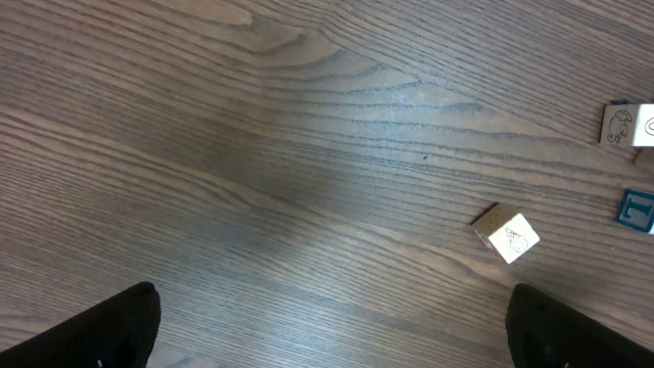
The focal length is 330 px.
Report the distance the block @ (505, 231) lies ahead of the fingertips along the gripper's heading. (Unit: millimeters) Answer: Looks like 137 millimeters.
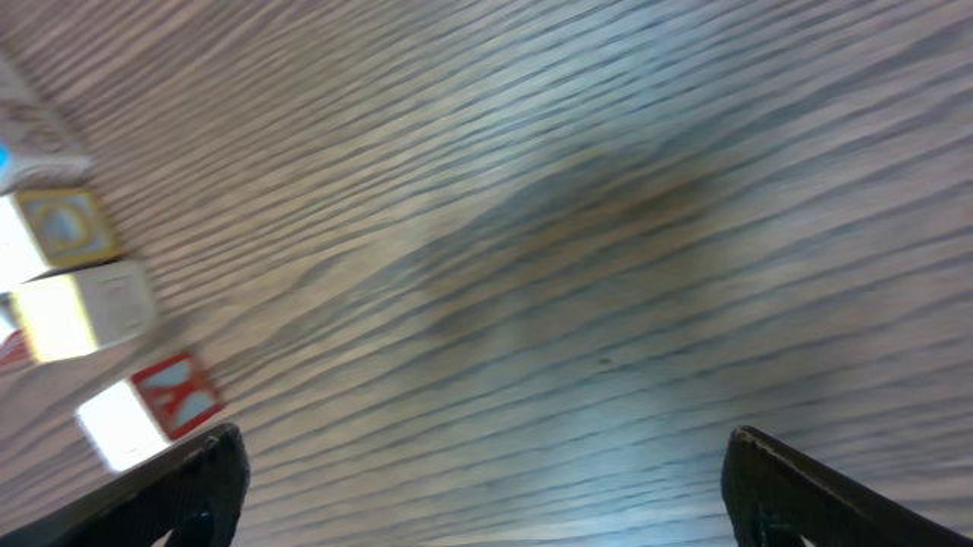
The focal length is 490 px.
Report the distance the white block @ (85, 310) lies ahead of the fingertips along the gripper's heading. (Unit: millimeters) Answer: Looks like 82 millimeters.
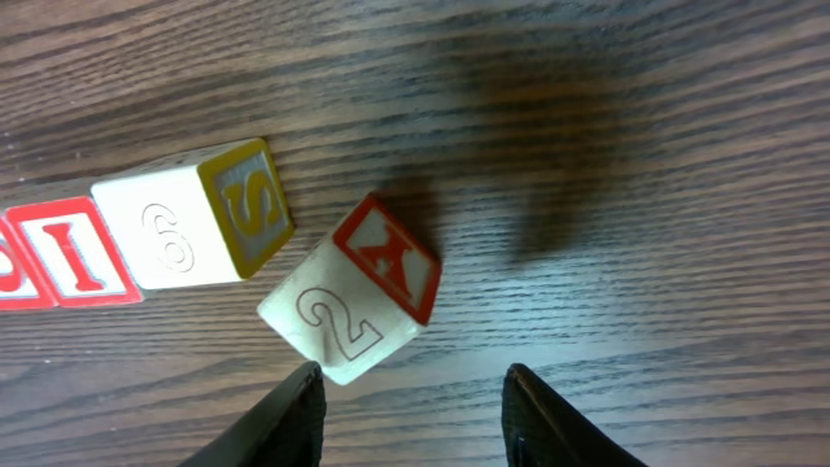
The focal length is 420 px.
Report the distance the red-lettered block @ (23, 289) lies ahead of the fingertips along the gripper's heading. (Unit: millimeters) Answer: Looks like 26 millimeters.
